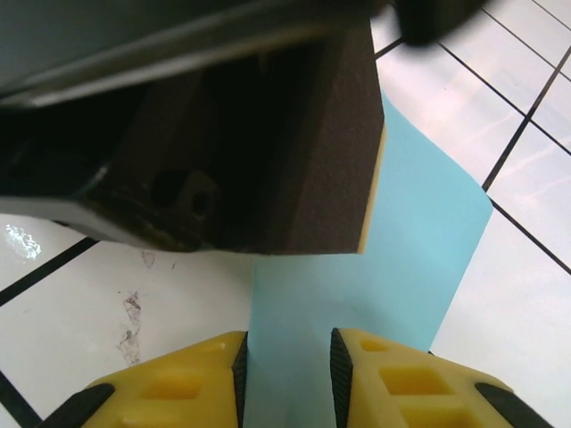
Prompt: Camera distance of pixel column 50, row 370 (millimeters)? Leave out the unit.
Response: 98

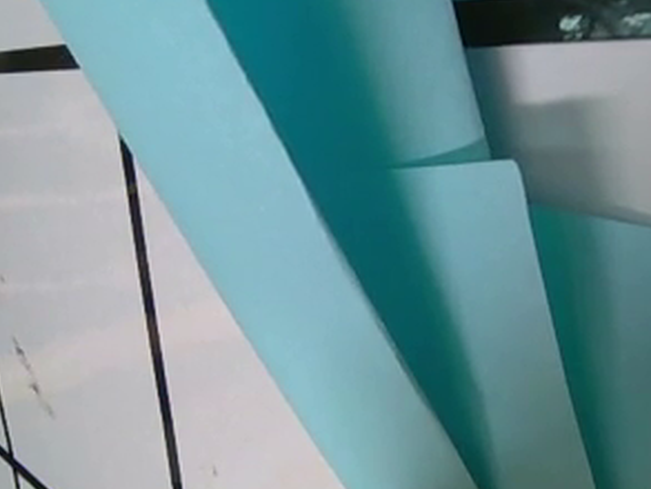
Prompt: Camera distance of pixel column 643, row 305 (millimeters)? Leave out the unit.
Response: 68

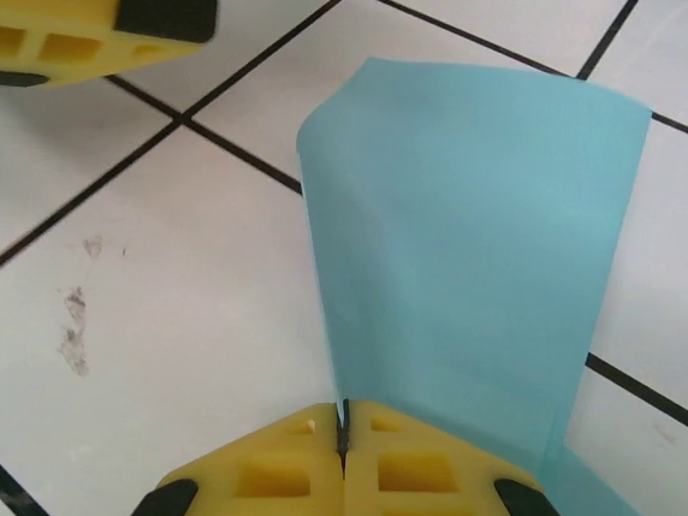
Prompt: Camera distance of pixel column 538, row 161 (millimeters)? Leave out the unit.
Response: 147

